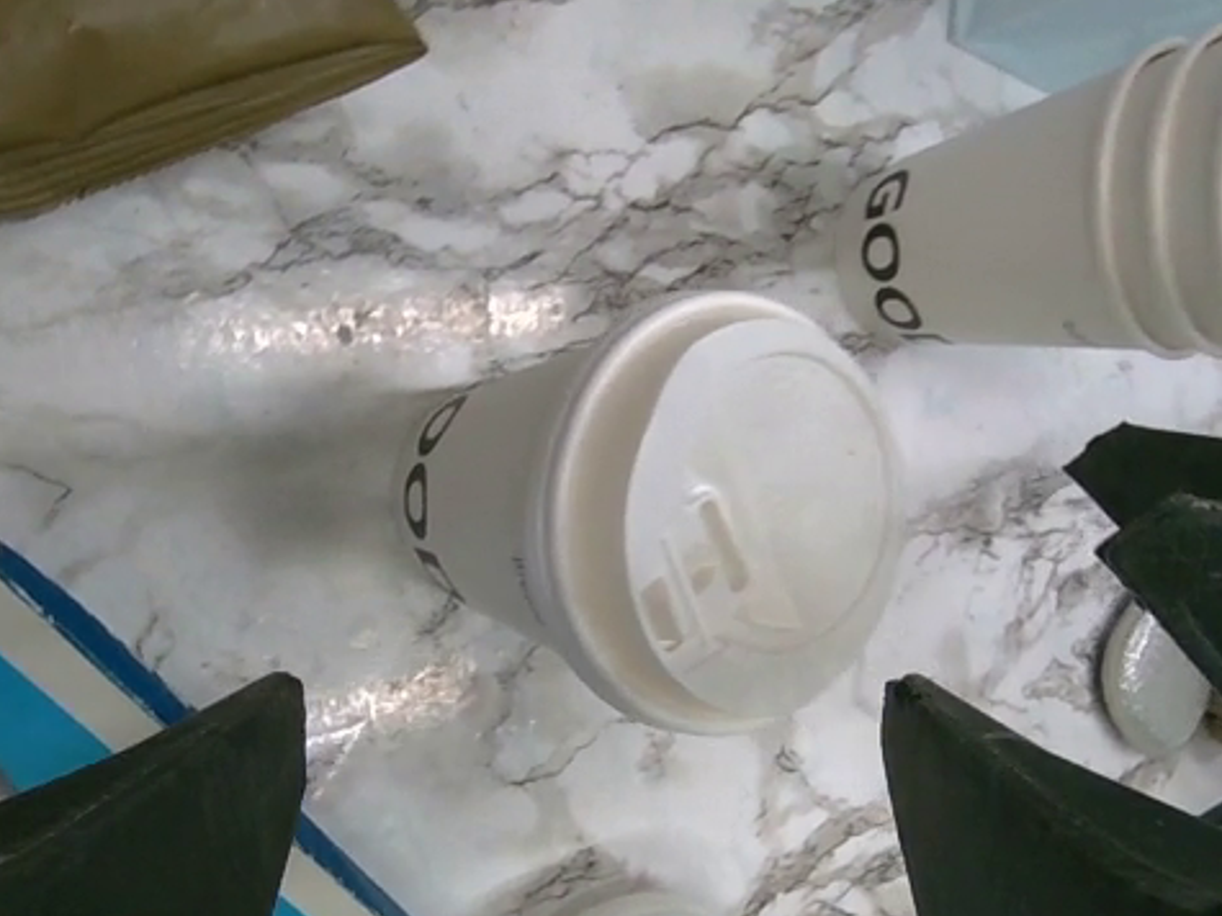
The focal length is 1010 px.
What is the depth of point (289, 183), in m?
0.252
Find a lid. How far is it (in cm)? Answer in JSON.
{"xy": [765, 526], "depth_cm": 19.9}
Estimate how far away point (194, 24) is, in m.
0.185
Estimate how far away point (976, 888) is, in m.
0.109
